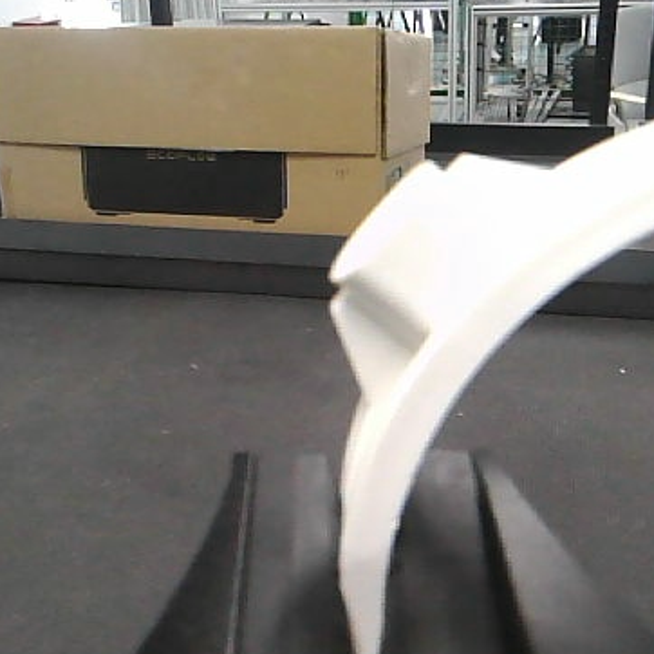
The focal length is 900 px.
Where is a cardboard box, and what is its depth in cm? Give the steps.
Position in the image: (223, 129)
Endpoints: (206, 28), (206, 226)
Apparent size = 226 - 28 = 198 px
Physical size ≈ 21.5 cm
Depth = focal length * physical size / apparent size = 900 * 21.5 / 198 = 97.7 cm
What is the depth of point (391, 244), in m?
0.09
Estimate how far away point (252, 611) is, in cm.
8.1
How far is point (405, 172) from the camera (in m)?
1.03
